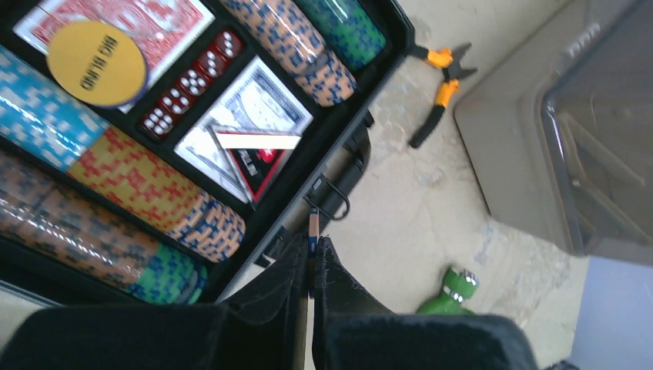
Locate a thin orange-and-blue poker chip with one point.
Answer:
[313,226]

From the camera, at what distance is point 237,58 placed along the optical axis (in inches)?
9.51

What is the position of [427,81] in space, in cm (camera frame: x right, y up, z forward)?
(10.8, 11.9, 36.9)

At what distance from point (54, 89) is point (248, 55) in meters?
0.120

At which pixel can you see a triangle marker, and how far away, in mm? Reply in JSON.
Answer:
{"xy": [258, 158], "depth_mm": 251}

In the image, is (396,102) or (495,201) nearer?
(396,102)

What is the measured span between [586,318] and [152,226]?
32.54 inches

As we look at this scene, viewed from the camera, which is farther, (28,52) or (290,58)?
(290,58)

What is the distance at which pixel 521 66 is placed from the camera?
1.199 ft

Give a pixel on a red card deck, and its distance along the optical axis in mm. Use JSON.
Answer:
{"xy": [165, 24], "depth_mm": 213}

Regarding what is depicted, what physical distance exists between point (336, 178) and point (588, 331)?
2.314ft

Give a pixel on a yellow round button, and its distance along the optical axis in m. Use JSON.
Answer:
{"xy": [96, 62], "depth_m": 0.194}

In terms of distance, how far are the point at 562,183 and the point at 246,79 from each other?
0.314 meters

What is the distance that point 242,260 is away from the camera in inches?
9.56

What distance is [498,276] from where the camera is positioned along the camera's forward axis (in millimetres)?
502

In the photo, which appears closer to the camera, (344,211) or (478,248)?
(344,211)

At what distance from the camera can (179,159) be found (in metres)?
0.231

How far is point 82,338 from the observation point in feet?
0.101

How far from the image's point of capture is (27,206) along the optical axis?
0.178 meters

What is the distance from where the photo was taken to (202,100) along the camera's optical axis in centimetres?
23.5

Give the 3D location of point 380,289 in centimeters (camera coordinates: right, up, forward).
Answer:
(5.6, -11.7, 38.2)
